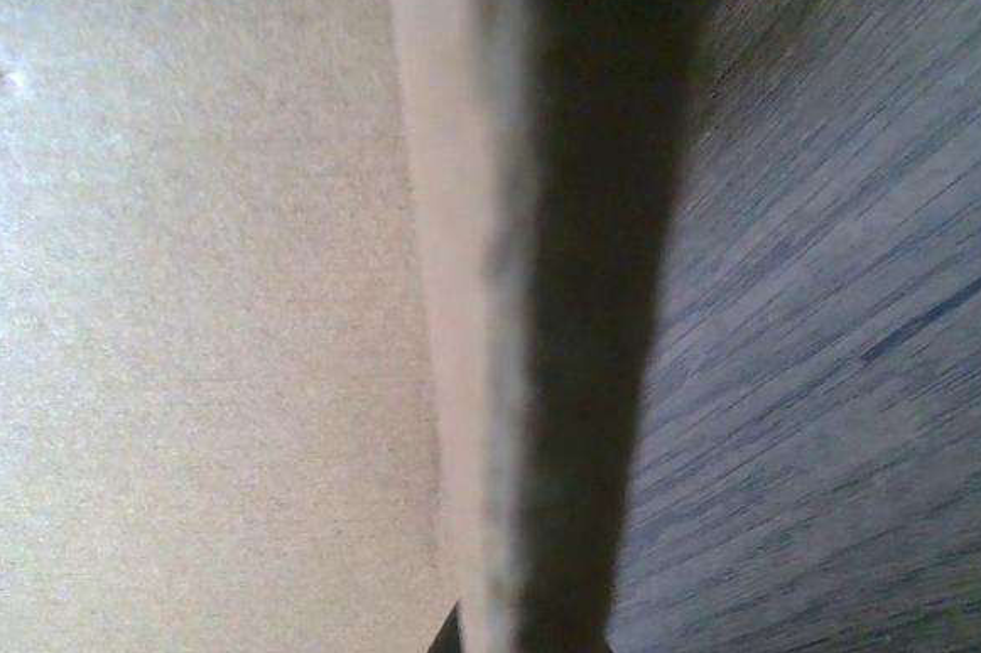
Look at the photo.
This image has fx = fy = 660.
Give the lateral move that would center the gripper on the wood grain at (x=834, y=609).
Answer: Roughly 4.4 cm right for the wood grain at (x=834, y=609).
